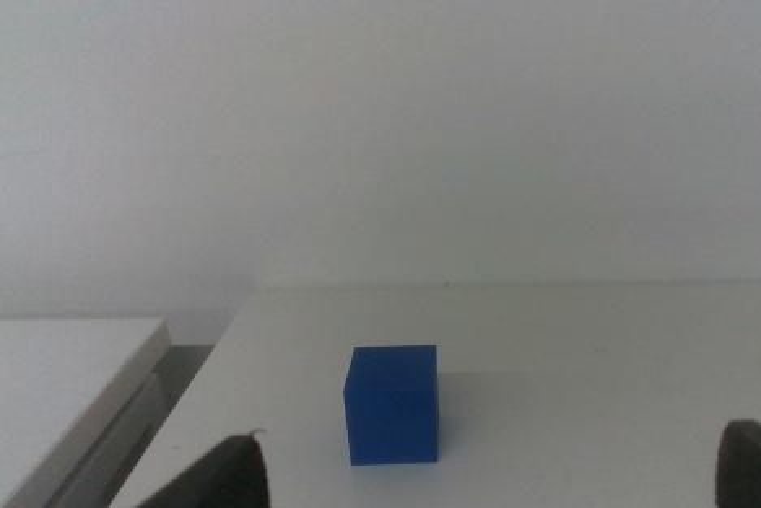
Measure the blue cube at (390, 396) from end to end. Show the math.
Real span ≈ 6.8 cm
Edge pixels: (389, 348), (393, 463)
Span in pixels = √((393 - 389)² + (463 - 348)²) = 115 px
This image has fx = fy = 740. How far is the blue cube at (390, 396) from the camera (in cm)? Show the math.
Distance = focal length · real span / span in pixels = 740 · 6.8 / 115 = 43.8 cm
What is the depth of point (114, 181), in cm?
61.2
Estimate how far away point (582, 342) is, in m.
0.553
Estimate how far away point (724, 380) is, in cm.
50.2
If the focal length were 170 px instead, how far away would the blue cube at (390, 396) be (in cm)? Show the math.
Distance = focal length · real span / span in pixels = 170 · 6.8 / 115 = 10.1 cm
